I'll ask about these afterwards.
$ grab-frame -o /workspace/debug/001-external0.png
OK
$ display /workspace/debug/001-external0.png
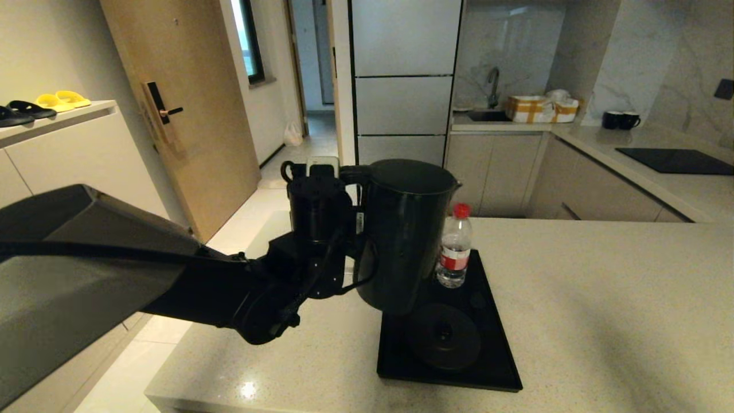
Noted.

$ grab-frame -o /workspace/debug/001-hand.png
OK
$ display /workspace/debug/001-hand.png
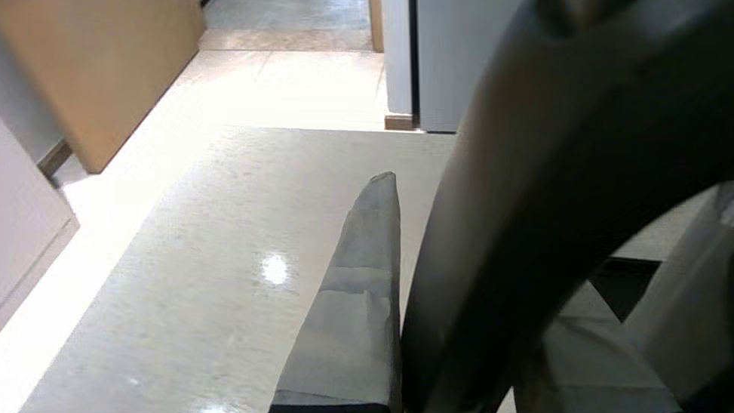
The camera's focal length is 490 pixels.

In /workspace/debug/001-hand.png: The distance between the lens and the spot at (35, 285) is 1.62 m.
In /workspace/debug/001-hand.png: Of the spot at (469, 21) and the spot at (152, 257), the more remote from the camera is the spot at (469, 21).
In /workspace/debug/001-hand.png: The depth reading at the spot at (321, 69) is 2.53 m.
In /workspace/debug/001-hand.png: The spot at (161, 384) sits 0.39 m from the camera.
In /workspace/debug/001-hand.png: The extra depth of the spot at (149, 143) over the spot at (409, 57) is 0.38 m.
